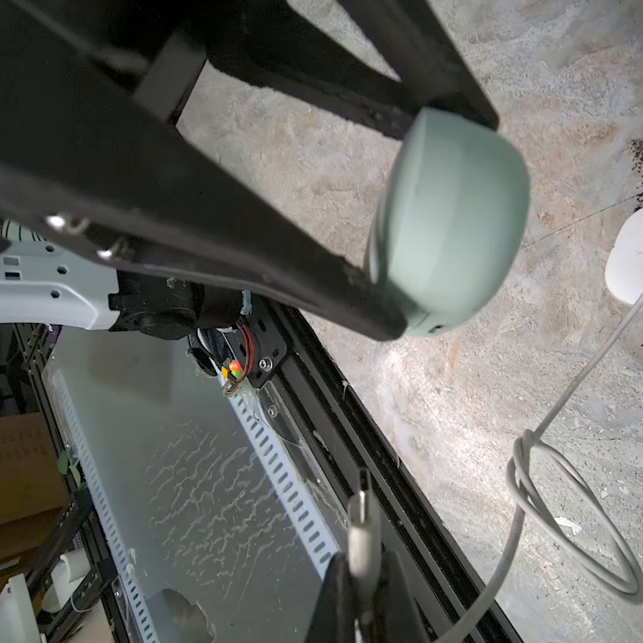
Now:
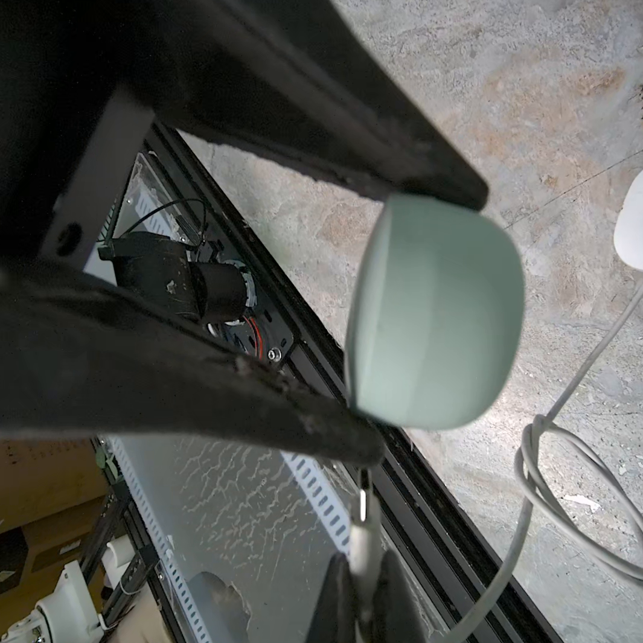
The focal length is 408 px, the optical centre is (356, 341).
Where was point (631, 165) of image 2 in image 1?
[621, 210]
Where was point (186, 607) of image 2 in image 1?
[143, 627]
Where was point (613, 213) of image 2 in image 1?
[603, 251]
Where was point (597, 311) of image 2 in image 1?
[585, 341]
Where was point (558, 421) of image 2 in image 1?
[545, 440]
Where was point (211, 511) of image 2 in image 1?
[181, 523]
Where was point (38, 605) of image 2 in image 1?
out of view
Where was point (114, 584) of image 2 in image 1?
[63, 601]
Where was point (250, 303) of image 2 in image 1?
[245, 311]
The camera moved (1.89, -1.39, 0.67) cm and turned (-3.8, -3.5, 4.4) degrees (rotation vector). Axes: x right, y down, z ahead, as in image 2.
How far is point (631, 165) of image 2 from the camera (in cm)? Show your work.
Match in image 1: (621, 210)
Lens distortion: small, but non-square pixels can throw off triangulation
Depth ~ 25.5 cm
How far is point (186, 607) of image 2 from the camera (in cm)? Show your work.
Match in image 1: (143, 627)
Lens distortion: small, but non-square pixels can throw off triangulation
Depth ~ 63.6 cm
